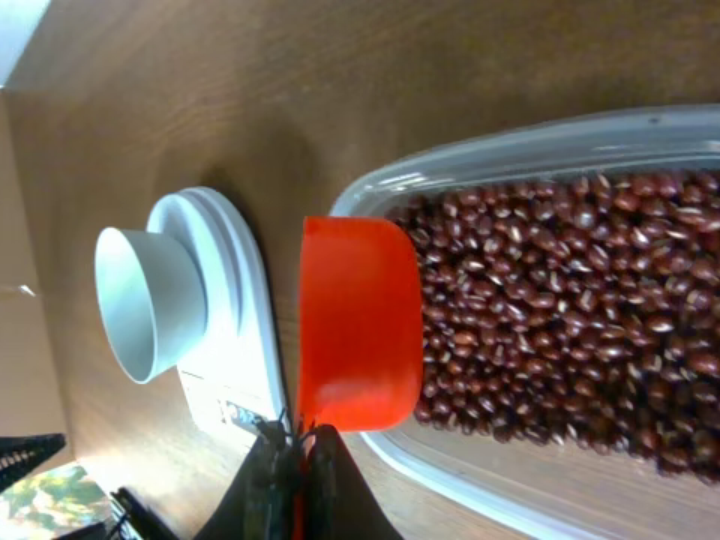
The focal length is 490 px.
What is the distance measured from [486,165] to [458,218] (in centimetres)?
3.2

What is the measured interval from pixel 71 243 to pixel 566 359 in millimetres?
799

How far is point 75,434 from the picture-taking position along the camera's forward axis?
0.98 metres

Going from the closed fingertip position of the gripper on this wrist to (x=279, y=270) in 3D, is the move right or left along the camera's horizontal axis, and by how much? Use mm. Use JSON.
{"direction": "left", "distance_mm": 48}

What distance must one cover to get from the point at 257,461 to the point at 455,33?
212 mm

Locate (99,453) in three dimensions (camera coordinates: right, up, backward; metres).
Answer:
(-0.482, -0.341, -0.853)

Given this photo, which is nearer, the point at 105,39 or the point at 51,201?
the point at 105,39

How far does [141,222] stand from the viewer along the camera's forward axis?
52.3 cm

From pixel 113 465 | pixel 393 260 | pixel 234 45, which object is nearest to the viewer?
pixel 393 260

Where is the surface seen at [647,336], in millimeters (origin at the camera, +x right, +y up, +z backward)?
(88, -21, -160)

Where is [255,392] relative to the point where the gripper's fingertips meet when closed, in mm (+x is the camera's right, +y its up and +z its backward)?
(-68, -57, -266)

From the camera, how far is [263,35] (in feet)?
1.05

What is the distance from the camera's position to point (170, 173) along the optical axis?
45.2cm

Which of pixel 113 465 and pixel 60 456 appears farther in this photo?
pixel 60 456

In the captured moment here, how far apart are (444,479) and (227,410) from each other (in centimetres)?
27.5

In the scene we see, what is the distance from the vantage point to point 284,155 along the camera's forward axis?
325 millimetres

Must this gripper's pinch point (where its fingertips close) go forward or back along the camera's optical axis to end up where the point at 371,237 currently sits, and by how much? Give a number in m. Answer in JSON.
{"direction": "forward", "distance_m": 0.031}

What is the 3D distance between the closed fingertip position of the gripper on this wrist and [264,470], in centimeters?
2.4

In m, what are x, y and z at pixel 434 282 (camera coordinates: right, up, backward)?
(0.027, -0.005, -0.186)

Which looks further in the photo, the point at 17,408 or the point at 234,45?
the point at 17,408

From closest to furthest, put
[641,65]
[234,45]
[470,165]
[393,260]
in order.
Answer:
1. [393,260]
2. [470,165]
3. [641,65]
4. [234,45]

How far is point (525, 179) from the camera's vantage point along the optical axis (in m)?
0.16

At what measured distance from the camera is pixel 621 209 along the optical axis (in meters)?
0.15

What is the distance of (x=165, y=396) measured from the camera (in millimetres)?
556

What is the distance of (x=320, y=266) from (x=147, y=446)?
640 millimetres

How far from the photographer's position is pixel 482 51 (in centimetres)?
21.9

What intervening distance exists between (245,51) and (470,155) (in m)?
0.25
